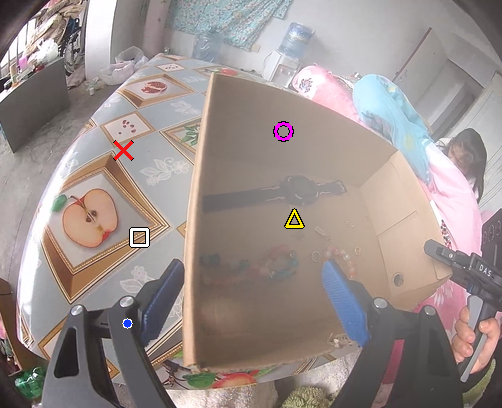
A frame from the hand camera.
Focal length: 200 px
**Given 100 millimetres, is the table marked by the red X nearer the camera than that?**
Nope.

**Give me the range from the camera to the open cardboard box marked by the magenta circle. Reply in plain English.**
Looking through the camera, the open cardboard box marked by the magenta circle is about 224 millimetres away.

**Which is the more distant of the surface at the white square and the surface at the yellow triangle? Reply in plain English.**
Of the surface at the white square and the surface at the yellow triangle, the more remote from the camera is the surface at the yellow triangle.

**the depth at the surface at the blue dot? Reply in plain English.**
The surface at the blue dot sits 51 millimetres from the camera.

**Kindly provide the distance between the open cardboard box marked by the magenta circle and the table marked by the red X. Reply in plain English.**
From the open cardboard box marked by the magenta circle to the table marked by the red X it is 202 millimetres.

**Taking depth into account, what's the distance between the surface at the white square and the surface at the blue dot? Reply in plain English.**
The Euclidean distance from the surface at the white square to the surface at the blue dot measures 129 millimetres.

